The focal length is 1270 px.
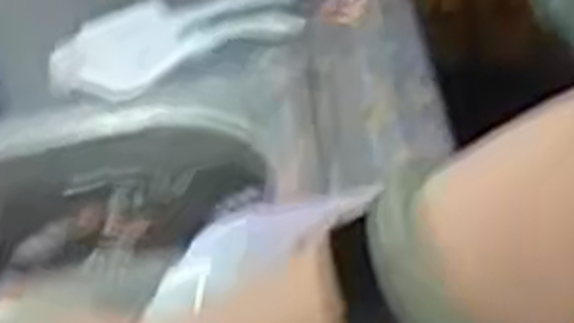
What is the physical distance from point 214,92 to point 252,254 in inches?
8.16

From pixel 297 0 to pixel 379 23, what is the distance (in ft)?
0.331

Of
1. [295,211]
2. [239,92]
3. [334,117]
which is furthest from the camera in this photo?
[239,92]

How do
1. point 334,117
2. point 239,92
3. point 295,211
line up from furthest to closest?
point 239,92, point 334,117, point 295,211

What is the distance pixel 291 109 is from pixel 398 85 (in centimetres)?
7.0

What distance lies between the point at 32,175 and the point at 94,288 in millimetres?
89

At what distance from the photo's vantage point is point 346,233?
42.7 centimetres

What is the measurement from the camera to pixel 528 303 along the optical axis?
15.30 inches

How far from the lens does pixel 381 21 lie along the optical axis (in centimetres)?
87.8

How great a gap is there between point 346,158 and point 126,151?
159 millimetres

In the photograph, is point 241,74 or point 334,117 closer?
point 334,117

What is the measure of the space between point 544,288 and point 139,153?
0.473m

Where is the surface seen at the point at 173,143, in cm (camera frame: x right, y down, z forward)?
(-7.2, -1.1, 81.3)

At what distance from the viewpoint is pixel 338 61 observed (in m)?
0.800

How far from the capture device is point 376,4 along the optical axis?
0.913 meters

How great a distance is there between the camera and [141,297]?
80.7 centimetres

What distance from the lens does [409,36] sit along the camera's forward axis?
0.850 meters

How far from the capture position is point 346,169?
734mm

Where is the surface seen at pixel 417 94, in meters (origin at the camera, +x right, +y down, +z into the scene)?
(0.079, -0.040, 0.762)

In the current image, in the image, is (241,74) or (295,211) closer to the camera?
(295,211)

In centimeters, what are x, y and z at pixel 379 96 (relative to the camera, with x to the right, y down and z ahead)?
(5.6, -3.9, 76.6)

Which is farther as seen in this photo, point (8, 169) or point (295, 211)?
point (8, 169)

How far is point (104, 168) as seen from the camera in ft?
2.726
